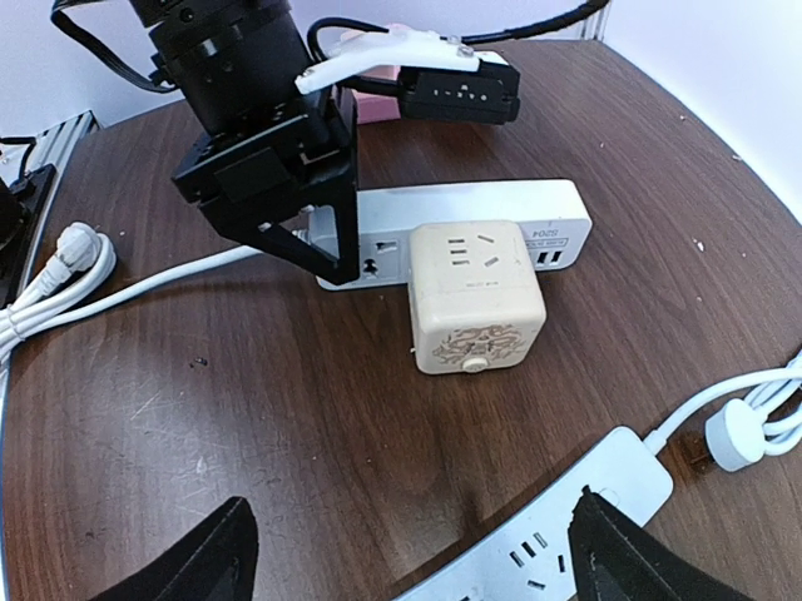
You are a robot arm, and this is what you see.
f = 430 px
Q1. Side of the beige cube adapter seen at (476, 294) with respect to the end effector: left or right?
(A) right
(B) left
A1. (A) right

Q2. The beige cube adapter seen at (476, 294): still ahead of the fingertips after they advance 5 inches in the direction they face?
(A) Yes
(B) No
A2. (B) No

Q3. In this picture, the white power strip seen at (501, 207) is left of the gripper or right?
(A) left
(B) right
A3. (B) right

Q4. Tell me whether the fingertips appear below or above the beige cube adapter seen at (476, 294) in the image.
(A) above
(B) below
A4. (B) below

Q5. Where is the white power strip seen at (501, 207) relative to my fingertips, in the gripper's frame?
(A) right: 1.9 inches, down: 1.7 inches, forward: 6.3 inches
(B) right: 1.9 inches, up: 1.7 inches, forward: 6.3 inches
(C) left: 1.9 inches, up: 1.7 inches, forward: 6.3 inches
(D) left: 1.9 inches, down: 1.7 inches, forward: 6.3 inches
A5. (B) right: 1.9 inches, up: 1.7 inches, forward: 6.3 inches

